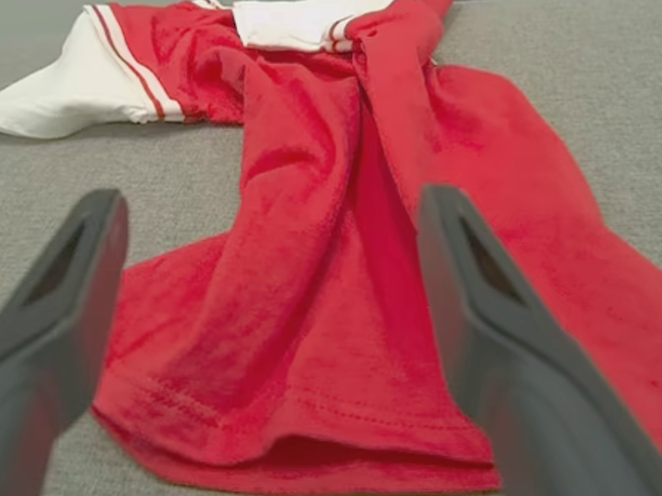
Input: Looking at this photo, what's the depth of the hem near (365, 425)? Tell me briefly. Write not visible for anything that's not in the picture.
Output: About 22.8 cm.
